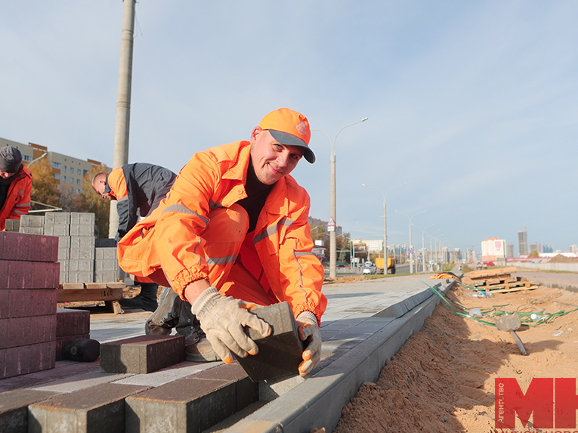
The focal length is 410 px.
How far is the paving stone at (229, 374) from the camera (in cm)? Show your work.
Edge pixels: (189, 377), (258, 399)
Real size ≈ 39.1 cm
Size in the image = √((258 − 189)² + (399 − 377)²) = 72 px
Depth = focal length × real size ÷ size in the image = 410 × 39.1 ÷ 72 = 222.7 cm
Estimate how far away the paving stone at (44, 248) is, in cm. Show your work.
Edge pixels: (29, 248), (58, 248)
Real size ≈ 18.6 cm
Size in the image = 58 − 29 = 29 px
Depth = focal length × real size ÷ size in the image = 410 × 18.6 ÷ 29 = 263.0 cm
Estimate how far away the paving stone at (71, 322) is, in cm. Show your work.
Edge pixels: (56, 322), (90, 322)
Real size ≈ 25.5 cm
Size in the image = 90 − 56 = 34 px
Depth = focal length × real size ÷ size in the image = 410 × 25.5 ÷ 34 = 307.5 cm
